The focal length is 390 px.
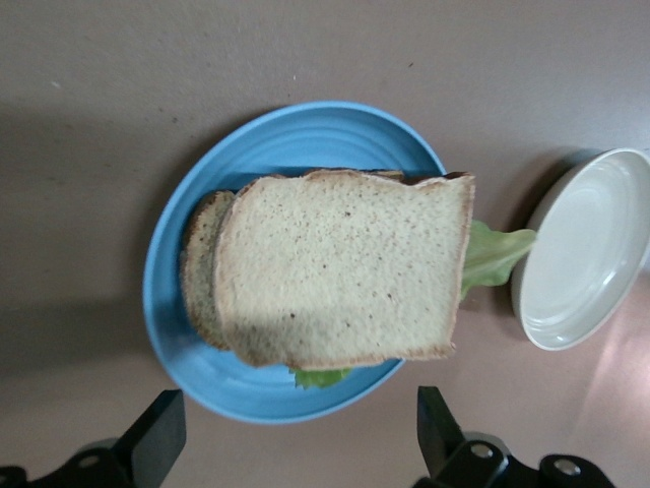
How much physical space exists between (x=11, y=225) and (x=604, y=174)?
443 mm

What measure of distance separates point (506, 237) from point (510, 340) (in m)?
0.15

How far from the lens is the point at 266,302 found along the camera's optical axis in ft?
0.64

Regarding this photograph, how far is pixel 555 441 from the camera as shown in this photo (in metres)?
0.53

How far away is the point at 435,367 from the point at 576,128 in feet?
0.79

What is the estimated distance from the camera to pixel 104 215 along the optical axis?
19.1 centimetres

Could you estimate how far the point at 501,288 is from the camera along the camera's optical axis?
1.181 feet

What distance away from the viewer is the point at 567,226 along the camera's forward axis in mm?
372

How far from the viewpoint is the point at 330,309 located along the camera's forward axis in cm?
20.3

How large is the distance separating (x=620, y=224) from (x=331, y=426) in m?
0.36

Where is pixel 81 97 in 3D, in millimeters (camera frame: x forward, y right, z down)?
(172, -109, -67)

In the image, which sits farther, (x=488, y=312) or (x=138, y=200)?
(x=488, y=312)

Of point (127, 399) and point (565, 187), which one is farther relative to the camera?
point (565, 187)

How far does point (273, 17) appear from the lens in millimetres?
198

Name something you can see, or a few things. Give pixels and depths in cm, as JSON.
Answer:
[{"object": "lettuce", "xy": [495, 255], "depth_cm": 29.4}, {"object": "top slice", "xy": [344, 269], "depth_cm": 19.9}, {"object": "plate", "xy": [174, 337], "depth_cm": 21.1}]

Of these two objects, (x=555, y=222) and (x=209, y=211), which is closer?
(x=209, y=211)

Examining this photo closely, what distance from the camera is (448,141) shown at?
0.28 m

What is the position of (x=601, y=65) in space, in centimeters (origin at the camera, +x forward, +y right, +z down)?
(32.5, 22.8, -15.2)
